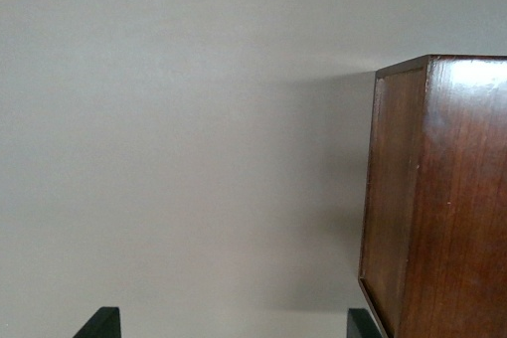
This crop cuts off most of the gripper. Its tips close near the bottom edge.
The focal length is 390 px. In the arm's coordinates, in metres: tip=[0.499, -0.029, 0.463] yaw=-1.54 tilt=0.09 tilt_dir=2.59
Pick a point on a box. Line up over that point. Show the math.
Box: at (473, 209)
Spot straight below the gripper: (265, 174)
Error right in the picture ≈ 0.228 m
Error up in the picture ≈ -0.010 m
Picture right, in the arm's axes = (cos(yaw), sin(yaw)) = (cos(-1.54), sin(-1.54)) = (0.031, -1.000)
Picture up, in the arm's axes = (-sin(yaw), cos(yaw)) = (1.000, 0.031)
Move = error right × picture right + error up × picture up = 0.228 × (0.031, -1.000) + (-0.010) × (1.000, 0.031) = (-0.003, -0.228) m
Target = tip + move = (0.499, -0.029) + (-0.003, -0.228) = (0.496, -0.257) m
Distance to move = √((-0.003)² + (-0.228)²) = 0.228 m
Already lined up (within 0.02 m)? 0.228 ≥ 0.02, so no
